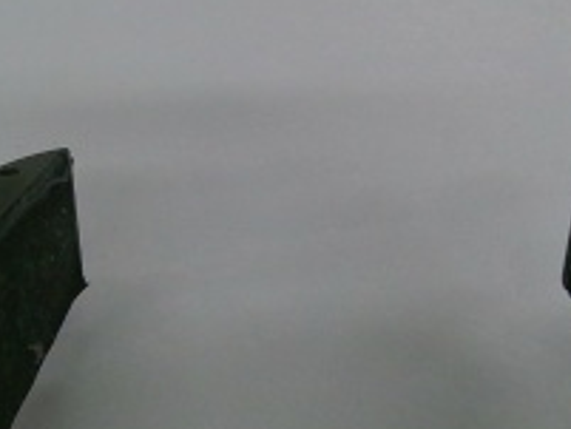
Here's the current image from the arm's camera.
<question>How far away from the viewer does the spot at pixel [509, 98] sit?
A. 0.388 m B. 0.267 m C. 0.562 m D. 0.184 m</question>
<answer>D. 0.184 m</answer>
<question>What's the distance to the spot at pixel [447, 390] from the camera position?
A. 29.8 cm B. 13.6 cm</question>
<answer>B. 13.6 cm</answer>
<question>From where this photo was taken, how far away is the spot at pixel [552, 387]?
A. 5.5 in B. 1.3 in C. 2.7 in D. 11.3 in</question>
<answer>A. 5.5 in</answer>
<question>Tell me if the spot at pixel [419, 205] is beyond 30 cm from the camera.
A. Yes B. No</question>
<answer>B. No</answer>
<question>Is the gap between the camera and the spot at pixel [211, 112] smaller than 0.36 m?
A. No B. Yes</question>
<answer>B. Yes</answer>
